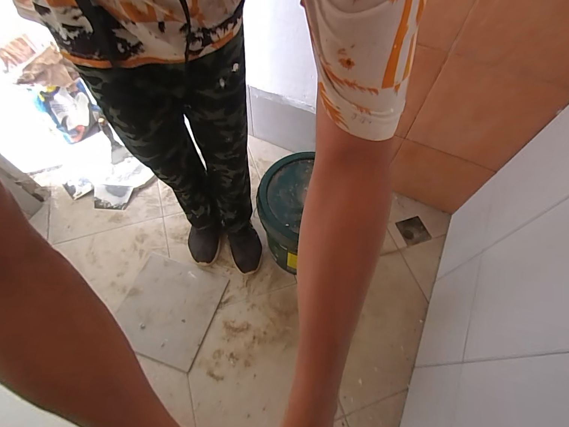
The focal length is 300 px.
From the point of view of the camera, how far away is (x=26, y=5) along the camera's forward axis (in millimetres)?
503

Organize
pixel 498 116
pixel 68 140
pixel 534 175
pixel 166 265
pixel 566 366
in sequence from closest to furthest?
pixel 566 366, pixel 534 175, pixel 498 116, pixel 166 265, pixel 68 140

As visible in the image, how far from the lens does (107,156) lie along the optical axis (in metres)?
1.69

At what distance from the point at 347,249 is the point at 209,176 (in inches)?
32.12

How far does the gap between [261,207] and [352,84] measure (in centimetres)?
63.7

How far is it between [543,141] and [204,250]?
106.4cm

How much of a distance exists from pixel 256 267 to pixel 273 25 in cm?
80.1

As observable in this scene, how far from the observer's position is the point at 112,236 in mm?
1145

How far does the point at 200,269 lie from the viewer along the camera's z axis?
109.0 centimetres

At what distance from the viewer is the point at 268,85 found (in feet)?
3.79

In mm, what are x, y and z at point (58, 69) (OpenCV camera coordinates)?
(-960, -611, 1267)

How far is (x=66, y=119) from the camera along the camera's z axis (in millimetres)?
1406

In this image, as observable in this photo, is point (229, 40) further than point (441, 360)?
No

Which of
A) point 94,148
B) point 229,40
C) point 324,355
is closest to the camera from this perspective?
point 324,355

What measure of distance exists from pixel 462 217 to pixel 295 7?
0.93 metres

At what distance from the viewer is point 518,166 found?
2.841ft

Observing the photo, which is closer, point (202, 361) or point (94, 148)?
point (202, 361)

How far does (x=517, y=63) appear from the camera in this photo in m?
0.74

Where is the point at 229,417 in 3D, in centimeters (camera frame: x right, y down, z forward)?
(-16.1, 59.3, 86.6)

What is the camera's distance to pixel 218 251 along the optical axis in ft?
3.68

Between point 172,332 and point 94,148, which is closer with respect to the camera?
point 172,332

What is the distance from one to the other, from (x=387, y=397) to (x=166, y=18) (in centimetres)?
115.0

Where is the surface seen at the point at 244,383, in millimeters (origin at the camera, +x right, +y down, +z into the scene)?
(-121, 522, 914)
